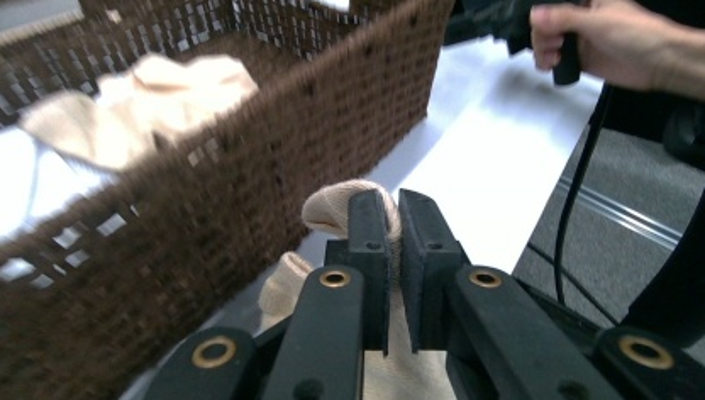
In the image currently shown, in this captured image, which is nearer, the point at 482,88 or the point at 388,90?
the point at 388,90

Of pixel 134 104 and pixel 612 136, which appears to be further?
pixel 612 136

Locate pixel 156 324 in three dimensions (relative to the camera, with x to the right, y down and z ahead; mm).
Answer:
(-95, 60, 177)

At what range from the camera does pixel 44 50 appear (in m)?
0.290

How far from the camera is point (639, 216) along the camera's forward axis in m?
1.173

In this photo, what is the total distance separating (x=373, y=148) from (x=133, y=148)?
17.2 centimetres

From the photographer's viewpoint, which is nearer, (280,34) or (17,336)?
(17,336)

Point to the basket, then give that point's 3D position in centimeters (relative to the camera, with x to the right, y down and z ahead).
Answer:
(248, 190), at (-5.2, -0.5, 18.2)

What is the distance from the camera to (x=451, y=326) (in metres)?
0.076

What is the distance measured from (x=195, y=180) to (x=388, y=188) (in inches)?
6.86

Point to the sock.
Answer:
(338,207)

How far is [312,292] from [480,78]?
0.404m

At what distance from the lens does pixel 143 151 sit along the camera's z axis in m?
0.250

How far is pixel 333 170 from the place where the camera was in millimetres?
245

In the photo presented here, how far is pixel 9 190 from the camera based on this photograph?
24.6cm

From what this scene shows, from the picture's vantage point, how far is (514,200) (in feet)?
0.979

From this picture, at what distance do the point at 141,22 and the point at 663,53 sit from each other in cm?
44.6

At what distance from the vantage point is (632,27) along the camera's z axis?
0.288 m

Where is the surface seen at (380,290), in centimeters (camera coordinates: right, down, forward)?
(0.6, 1.9, 7.9)
